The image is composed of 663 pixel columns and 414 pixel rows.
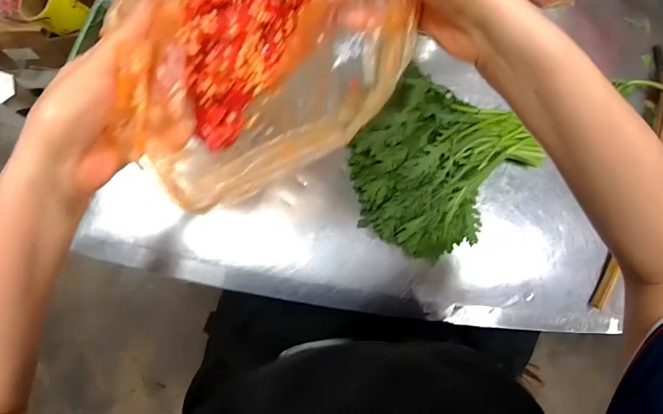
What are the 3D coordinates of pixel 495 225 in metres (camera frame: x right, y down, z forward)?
(0.230, 0.028, 0.578)

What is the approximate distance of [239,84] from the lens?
9.44 inches

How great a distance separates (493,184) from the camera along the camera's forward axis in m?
0.48

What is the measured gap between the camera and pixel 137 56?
0.662ft

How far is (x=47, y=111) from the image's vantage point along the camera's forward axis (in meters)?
0.18

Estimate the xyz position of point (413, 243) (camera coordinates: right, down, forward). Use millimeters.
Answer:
(80, 36, 420)

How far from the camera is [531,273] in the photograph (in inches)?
19.58

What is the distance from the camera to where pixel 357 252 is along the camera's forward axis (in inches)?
17.42

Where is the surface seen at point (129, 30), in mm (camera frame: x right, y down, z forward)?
(-107, -97, 206)

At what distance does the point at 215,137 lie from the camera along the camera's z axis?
252mm

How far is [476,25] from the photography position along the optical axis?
0.20m

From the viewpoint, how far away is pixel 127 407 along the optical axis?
101.8 centimetres
